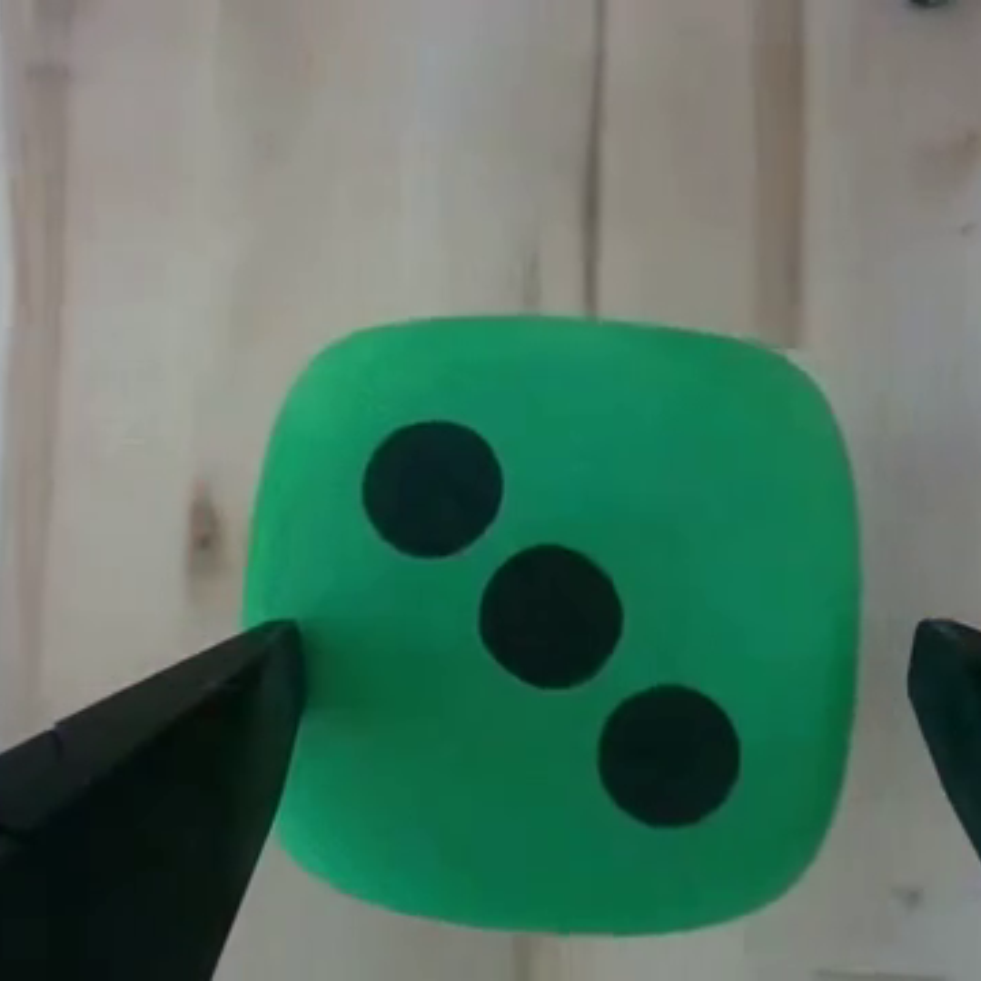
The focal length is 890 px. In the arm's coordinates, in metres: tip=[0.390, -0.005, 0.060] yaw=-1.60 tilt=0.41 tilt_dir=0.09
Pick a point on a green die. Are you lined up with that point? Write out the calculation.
Green die: at (554, 557)
Going straight down, the gripper lands at: (615, 652)
Error right in the picture ≈ -0.007 m
Error up in the picture ≈ 0.012 m
Picture right, in the arm's axes = (cos(yaw), sin(yaw)) = (cos(-1.60), sin(-1.60)) = (-0.029, -1.000)
Picture up, in the arm's axes = (-sin(yaw), cos(yaw)) = (1.000, -0.029)
Move = error right × picture right + error up × picture up = -0.007 × (-0.029, -1.000) + 0.012 × (1.000, -0.029) = (0.012, 0.007) m
Goal = tip + move = (0.390, -0.005) + (0.012, 0.007) = (0.402, 0.002) m
Length of the move = √(0.012² + 0.007²) = 0.014 m
Lined up (within 0.02 m)? 0.014 < 0.02, so yes
